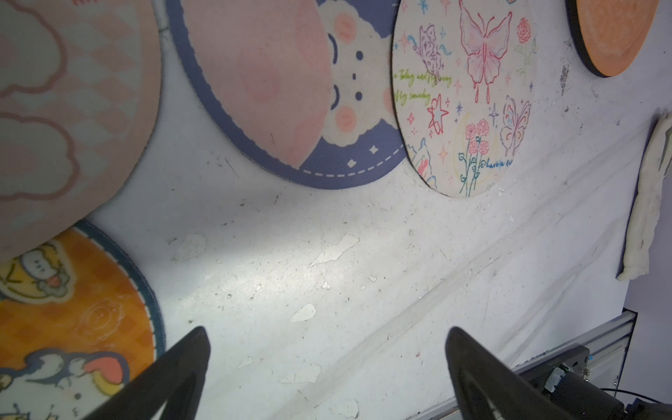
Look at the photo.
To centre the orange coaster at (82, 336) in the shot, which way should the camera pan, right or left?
left
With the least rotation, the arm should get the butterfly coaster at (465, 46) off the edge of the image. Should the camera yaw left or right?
left
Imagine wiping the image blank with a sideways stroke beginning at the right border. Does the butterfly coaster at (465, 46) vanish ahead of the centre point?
yes
